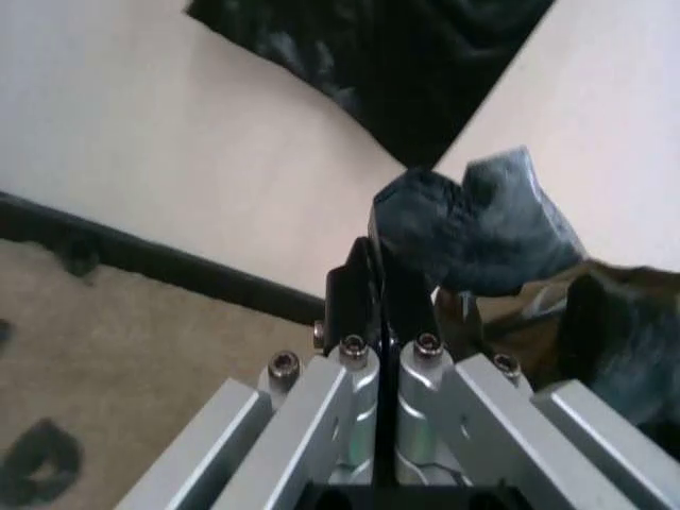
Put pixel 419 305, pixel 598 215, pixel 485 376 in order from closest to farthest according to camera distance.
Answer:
1. pixel 485 376
2. pixel 419 305
3. pixel 598 215

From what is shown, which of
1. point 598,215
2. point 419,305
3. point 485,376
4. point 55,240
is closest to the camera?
point 485,376

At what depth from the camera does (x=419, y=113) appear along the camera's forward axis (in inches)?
16.03

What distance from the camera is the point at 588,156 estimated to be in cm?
54.7

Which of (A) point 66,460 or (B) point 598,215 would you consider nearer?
(A) point 66,460

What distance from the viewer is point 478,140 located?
0.494 m

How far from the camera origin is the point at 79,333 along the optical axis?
0.413 metres

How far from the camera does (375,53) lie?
380 millimetres

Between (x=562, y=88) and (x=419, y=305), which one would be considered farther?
(x=562, y=88)

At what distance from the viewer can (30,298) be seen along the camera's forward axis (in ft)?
1.324

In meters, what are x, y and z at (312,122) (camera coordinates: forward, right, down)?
(0.435, -0.032, -0.128)

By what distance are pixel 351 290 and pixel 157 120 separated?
1.230ft

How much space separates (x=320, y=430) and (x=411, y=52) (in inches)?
14.60

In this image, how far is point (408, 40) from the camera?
0.370 m

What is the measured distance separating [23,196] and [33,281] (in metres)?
0.078

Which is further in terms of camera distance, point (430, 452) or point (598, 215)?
point (598, 215)

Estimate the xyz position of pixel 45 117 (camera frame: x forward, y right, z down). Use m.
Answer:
(0.372, -0.320, -0.115)

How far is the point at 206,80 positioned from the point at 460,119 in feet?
0.968

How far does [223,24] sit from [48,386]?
341 mm

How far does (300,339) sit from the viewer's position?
0.603 meters

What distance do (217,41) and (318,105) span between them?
124mm

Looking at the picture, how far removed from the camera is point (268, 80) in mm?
398

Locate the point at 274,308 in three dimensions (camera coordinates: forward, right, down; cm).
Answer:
(58.7, -10.8, 6.5)
